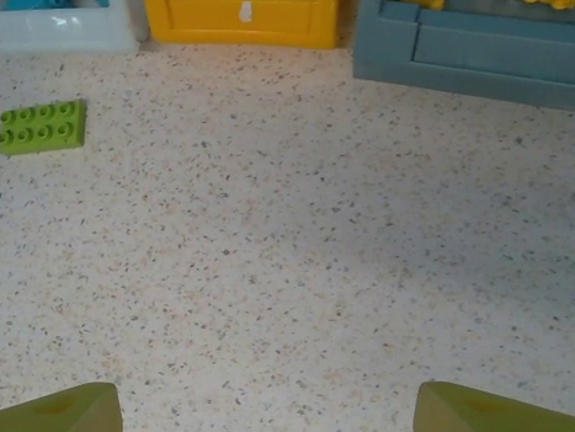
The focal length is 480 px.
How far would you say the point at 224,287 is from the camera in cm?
28.8

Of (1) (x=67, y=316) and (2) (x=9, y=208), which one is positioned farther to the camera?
(2) (x=9, y=208)

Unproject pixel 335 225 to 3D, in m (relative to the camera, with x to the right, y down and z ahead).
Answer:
(0.028, 0.006, 0.287)

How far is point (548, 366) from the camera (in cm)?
25.0

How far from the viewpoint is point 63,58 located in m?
0.355

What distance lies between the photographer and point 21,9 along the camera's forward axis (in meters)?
0.330

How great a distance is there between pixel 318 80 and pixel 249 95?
0.150ft

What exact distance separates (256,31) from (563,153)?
0.189 m

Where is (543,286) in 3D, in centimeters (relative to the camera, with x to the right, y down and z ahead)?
(13.5, 3.7, 26.0)

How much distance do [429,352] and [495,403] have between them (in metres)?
0.189

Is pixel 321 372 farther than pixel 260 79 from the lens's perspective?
No

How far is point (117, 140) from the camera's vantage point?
0.327m

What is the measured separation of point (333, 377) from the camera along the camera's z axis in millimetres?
265

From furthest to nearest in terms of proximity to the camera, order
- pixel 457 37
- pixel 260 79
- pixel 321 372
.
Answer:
pixel 260 79 > pixel 321 372 > pixel 457 37

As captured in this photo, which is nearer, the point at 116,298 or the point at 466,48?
the point at 466,48

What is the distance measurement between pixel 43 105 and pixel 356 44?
22.5 cm

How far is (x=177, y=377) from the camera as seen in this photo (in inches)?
10.96

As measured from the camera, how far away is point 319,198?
0.293 metres

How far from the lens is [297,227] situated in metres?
0.291

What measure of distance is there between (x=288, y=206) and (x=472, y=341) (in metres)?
0.126

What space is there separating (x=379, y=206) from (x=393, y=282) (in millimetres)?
45

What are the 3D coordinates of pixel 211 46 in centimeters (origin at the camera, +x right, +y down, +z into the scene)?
(-5.3, -11.8, 33.5)

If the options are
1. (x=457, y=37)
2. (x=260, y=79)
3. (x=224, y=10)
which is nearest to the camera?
(x=457, y=37)
